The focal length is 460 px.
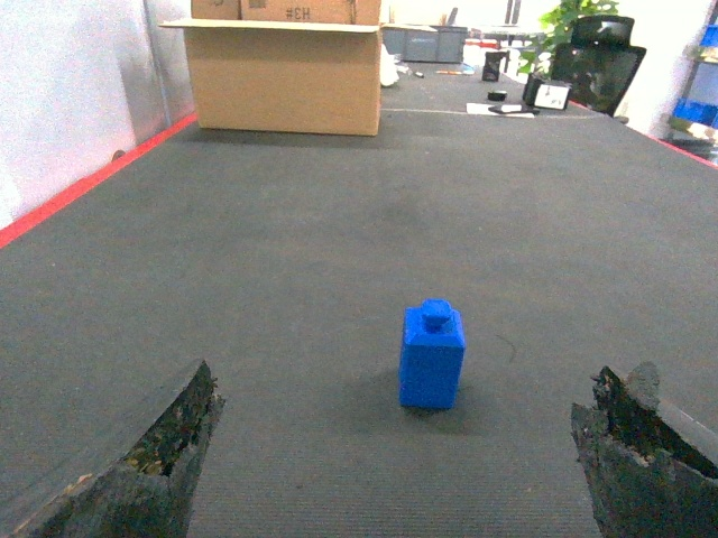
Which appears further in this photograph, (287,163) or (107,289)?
(287,163)

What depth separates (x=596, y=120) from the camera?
1.423 meters

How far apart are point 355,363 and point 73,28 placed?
82.0cm

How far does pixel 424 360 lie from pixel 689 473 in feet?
0.910

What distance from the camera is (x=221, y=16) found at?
1.047 m

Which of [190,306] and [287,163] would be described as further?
[287,163]

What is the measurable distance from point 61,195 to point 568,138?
3.820 ft

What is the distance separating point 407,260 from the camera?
0.589 meters

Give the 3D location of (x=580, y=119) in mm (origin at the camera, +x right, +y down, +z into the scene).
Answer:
(678, -513, 1436)

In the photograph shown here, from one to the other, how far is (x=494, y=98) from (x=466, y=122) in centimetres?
44.7

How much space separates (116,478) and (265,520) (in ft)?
0.858

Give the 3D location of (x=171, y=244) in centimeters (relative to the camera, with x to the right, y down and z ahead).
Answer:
(-26.4, -4.7, 60.9)

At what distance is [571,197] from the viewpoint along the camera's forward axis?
0.821 metres

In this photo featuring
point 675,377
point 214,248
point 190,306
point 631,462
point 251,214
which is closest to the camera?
point 631,462

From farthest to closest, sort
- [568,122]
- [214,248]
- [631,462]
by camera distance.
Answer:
[568,122]
[214,248]
[631,462]

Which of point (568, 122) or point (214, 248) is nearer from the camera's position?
point (214, 248)

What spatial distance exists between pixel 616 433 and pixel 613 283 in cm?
53.5

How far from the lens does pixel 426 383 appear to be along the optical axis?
14.14 inches

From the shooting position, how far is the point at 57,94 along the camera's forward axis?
2.495 feet

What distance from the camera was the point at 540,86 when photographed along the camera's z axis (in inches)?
60.44

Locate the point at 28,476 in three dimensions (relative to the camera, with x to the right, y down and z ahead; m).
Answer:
(-0.232, 0.136, 0.311)

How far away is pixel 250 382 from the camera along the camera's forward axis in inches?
15.52

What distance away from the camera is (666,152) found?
1.106m
